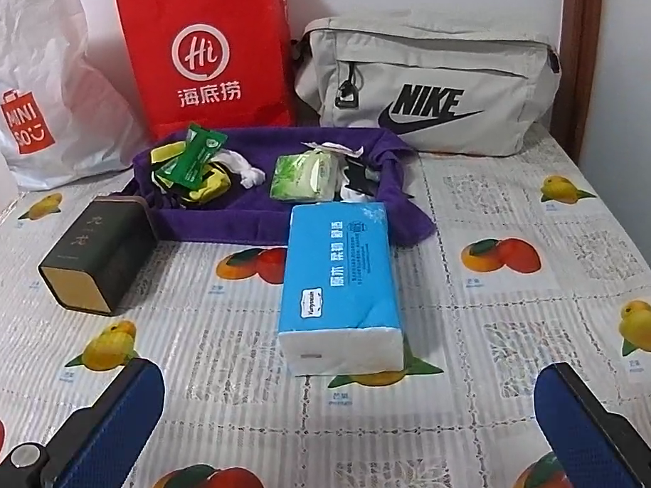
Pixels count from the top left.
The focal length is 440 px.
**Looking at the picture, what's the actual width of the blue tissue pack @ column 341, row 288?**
0.085 m

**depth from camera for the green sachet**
0.510 m

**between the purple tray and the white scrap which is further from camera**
The white scrap

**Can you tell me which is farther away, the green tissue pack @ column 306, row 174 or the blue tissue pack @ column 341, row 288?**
The green tissue pack

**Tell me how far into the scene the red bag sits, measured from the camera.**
0.549 m

